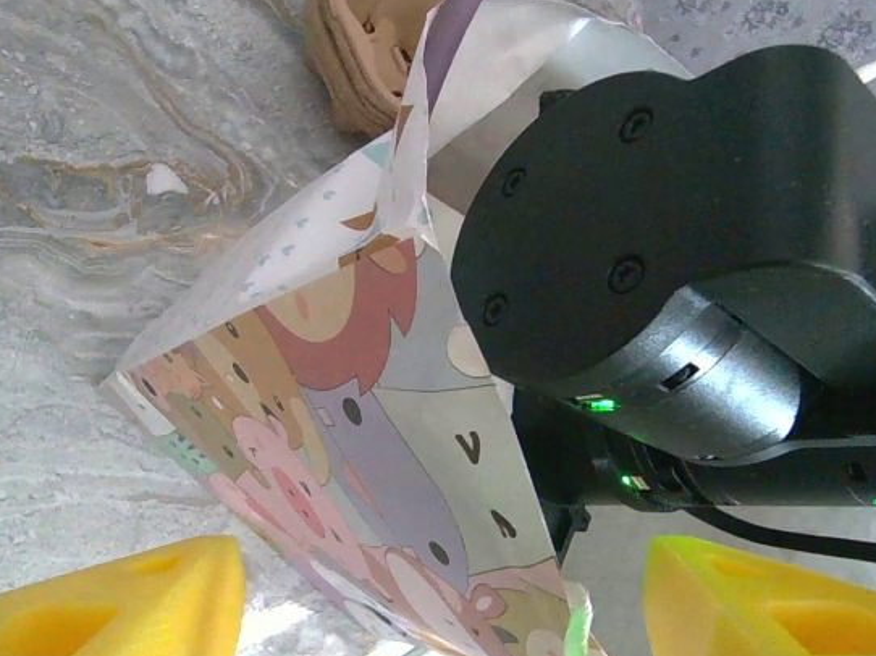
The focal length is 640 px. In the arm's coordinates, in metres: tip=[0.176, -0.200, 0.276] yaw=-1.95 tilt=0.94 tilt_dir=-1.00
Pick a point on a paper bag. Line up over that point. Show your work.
Paper bag: pixel (317, 383)
Going straight down, the gripper lands at: (89, 527)
Gap right in the picture ~ 0.010 m
Gap up in the picture ~ 0.039 m
Picture right, in the arm's axes = (cos(yaw), sin(yaw)) = (cos(-1.95), sin(-1.95)) = (-0.370, -0.929)
Picture up, in the arm's axes = (-sin(yaw), cos(yaw)) = (0.929, -0.370)
Move = gap right * picture right + gap up * picture up = 0.010 * (-0.370, -0.929) + 0.039 * (0.929, -0.370) = (0.033, -0.024) m
Target = tip + move = (0.176, -0.200) + (0.033, -0.024) = (0.209, -0.224) m
Distance to move = sqrt(0.033**2 + (-0.024)**2) = 0.041 m
Lined up already (within 0.02 m)? 0.041 >= 0.02, so no
